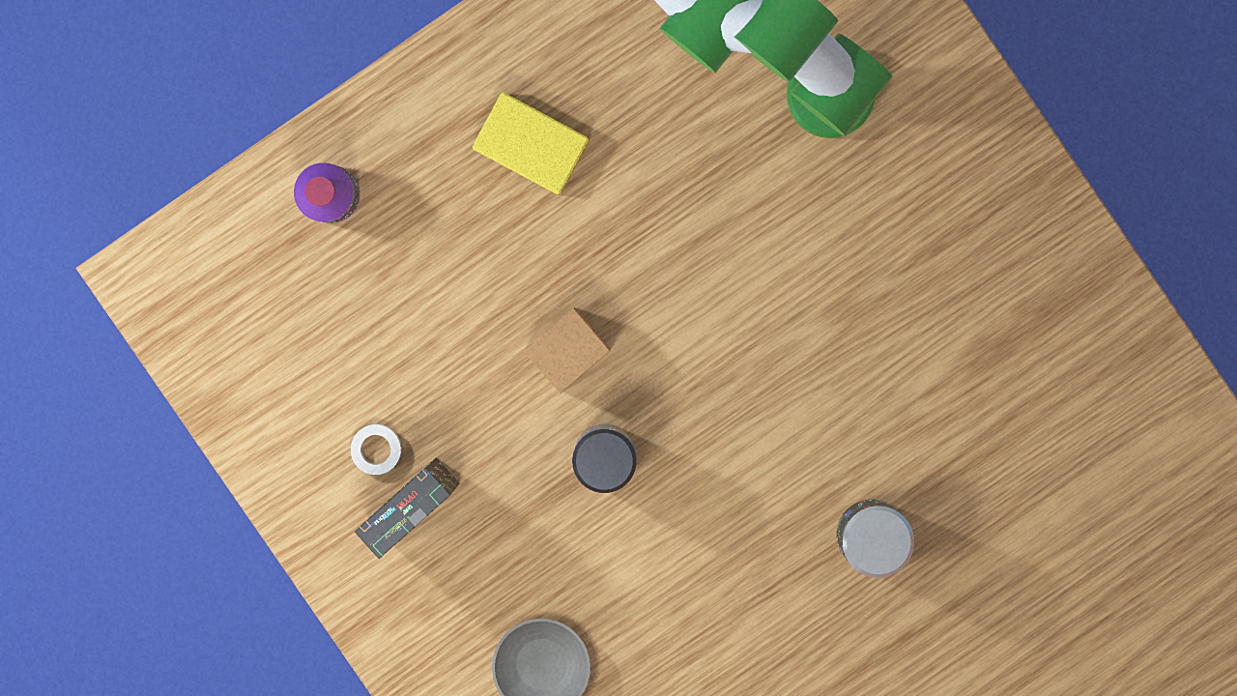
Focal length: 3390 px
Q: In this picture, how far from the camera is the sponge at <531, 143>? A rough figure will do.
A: 3.6 m
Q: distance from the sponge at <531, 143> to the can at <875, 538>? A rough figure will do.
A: 0.5 m
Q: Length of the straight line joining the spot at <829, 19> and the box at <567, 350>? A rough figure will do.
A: 0.5 m
